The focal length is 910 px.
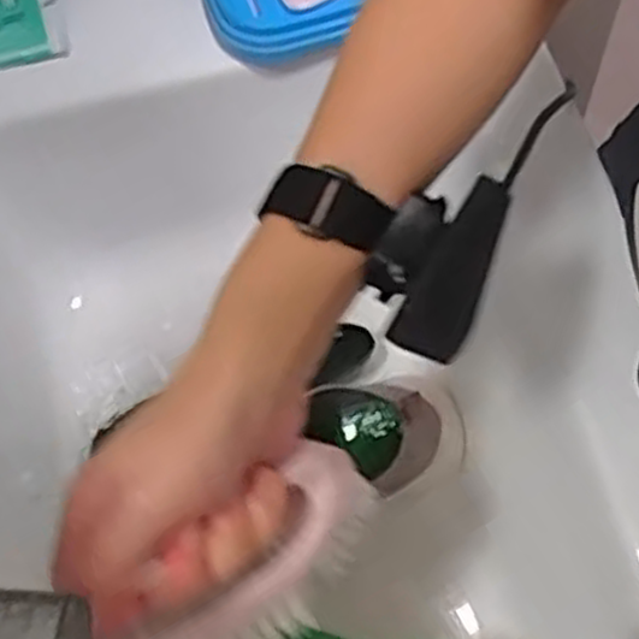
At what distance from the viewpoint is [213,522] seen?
34.3 cm

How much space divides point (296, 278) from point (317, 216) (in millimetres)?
26

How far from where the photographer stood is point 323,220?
1.126 ft

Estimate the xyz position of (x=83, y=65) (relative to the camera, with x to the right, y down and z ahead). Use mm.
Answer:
(-145, -156, 551)

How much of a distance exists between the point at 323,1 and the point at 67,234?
22.1 centimetres

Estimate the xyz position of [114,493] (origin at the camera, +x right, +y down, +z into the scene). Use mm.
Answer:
(-71, 60, 332)

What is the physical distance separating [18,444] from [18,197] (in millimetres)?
157

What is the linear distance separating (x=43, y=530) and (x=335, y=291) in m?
0.335

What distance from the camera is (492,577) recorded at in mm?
547

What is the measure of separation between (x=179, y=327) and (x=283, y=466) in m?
0.282

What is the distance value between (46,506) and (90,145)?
22.9 cm

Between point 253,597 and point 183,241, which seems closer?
point 253,597

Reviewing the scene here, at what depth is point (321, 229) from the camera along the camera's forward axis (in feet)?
1.124

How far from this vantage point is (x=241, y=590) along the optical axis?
36.8 centimetres

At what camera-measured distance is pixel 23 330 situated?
59.9 centimetres

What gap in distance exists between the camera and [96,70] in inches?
21.65

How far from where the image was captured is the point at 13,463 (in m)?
0.598

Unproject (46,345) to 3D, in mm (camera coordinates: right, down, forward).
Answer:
(-177, 15, 607)

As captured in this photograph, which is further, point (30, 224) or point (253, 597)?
point (30, 224)

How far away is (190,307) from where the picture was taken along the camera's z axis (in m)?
0.635

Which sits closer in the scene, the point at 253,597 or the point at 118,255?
the point at 253,597
